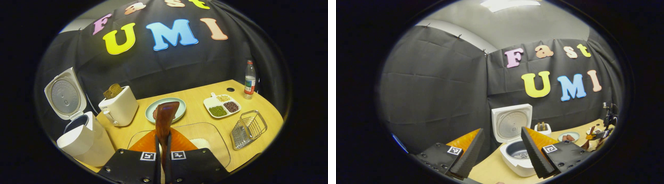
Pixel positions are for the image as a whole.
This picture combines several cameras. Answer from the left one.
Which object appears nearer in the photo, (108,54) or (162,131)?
(162,131)

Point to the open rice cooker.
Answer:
[81, 142]

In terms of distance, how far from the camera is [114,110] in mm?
313

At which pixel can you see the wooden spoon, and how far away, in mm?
[165,112], 95 mm

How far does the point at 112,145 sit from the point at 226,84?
0.79 metres

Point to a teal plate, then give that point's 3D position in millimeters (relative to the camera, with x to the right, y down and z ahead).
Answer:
(180, 110), at (78, 98, 393)

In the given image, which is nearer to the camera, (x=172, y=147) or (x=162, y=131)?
(x=172, y=147)

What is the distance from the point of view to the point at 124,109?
0.36 meters

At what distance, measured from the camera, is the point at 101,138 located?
190mm

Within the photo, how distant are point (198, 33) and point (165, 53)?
1.070 feet

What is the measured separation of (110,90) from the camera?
33.7cm

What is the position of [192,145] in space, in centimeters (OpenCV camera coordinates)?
(3.6, 7.4, 8.1)

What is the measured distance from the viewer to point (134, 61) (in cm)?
56.3

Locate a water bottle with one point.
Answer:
(249,80)

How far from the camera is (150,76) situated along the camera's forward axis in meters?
0.61

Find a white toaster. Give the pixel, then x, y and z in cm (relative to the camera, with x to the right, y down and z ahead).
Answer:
[118,107], at (-19.2, 7.6, 32.6)

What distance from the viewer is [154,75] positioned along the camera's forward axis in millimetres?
610

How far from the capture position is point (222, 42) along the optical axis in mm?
454

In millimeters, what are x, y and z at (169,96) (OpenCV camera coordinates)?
(35, 33, 569)

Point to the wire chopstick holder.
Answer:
[248,128]

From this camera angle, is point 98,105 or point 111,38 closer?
point 111,38

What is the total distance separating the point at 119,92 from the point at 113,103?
0.303 feet

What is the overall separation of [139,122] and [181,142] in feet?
1.09
